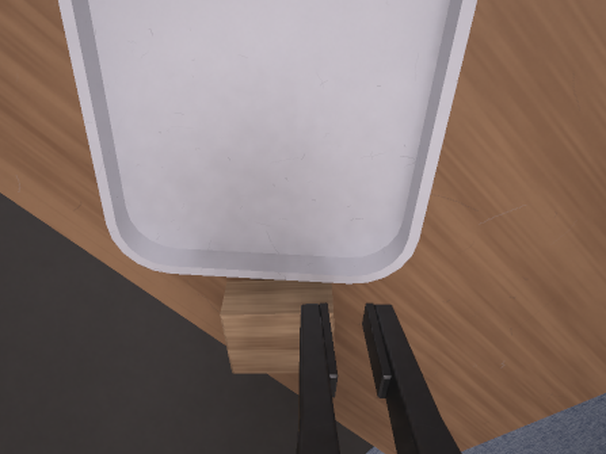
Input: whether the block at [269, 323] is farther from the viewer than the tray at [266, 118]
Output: yes
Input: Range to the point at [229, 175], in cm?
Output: about 20.1 cm
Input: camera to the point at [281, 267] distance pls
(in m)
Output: about 0.217 m
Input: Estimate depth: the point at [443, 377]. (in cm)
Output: about 27.9 cm
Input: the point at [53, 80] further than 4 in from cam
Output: yes
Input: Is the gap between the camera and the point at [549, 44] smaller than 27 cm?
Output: yes
